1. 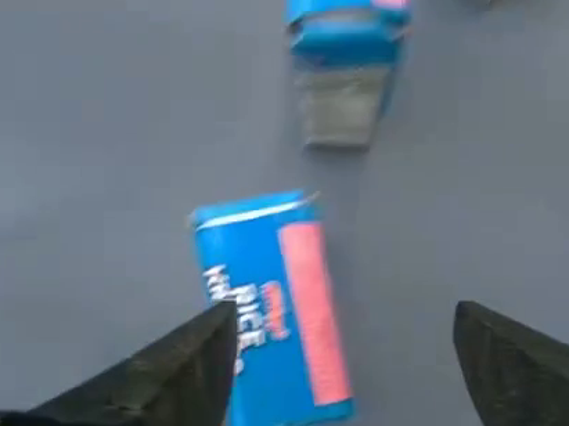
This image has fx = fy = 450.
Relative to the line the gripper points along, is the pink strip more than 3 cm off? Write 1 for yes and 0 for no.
0
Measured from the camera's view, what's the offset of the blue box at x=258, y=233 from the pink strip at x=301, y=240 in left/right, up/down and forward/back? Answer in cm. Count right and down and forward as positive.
(-1.4, -0.2, 0.1)
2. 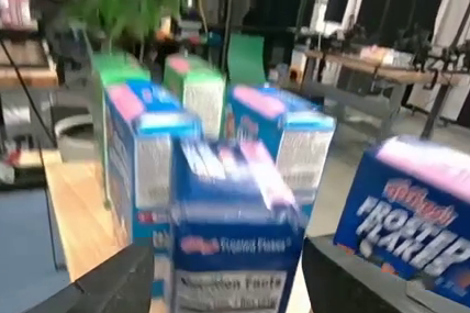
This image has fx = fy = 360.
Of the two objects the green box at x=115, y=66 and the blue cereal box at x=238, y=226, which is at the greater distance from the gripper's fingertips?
green box
